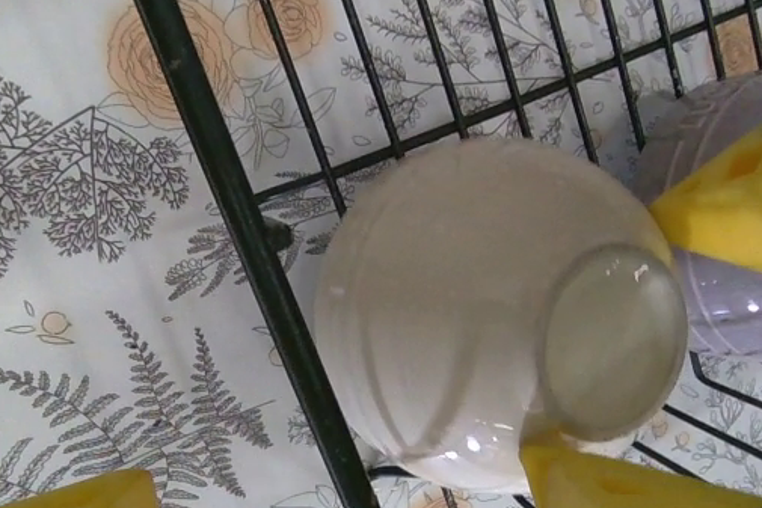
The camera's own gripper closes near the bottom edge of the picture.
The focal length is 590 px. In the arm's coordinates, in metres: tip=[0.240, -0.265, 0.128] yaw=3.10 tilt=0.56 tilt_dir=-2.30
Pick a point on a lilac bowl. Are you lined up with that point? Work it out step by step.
Lilac bowl: pixel (738, 293)
Spot straight below the gripper: (346, 493)
Offset right in the image ≈ 0.167 m
Offset up in the image ≈ 0.024 m
Image right, in the arm's axes = (cos(yaw), sin(yaw)) = (cos(3.10), sin(3.10)) = (-0.999, 0.042)
Image up, in the arm's axes = (-sin(yaw), cos(yaw)) = (-0.042, -0.999)
Move = offset right × image right + offset up × image up = 0.167 × (-0.999, 0.042) + 0.024 × (-0.042, -0.999) = (-0.168, -0.017) m
Target = tip + move = (0.240, -0.265) + (-0.168, -0.017) = (0.072, -0.282) m
Length of the move = √((-0.168)² + (-0.017)²) = 0.169 m
Lined up (within 0.02 m)? 0.169 ≥ 0.02, so no
